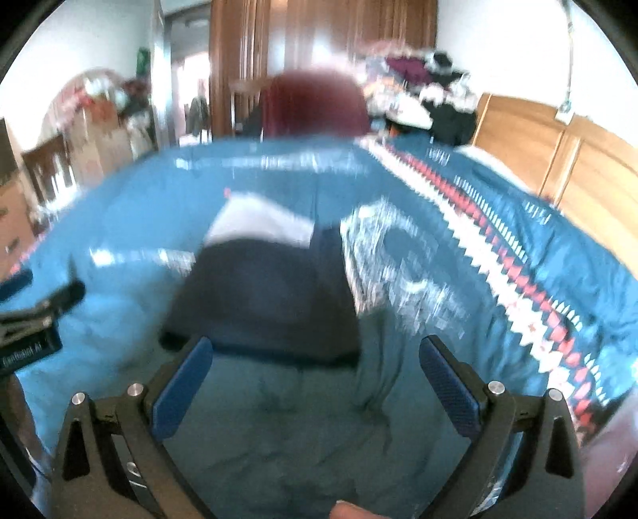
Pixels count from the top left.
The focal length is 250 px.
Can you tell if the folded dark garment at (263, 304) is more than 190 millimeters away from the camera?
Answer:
Yes
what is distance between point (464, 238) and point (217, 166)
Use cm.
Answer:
81.3 centimeters
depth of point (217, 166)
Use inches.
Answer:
30.9 inches
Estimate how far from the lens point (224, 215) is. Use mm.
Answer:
469 millimeters
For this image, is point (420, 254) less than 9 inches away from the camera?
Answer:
No
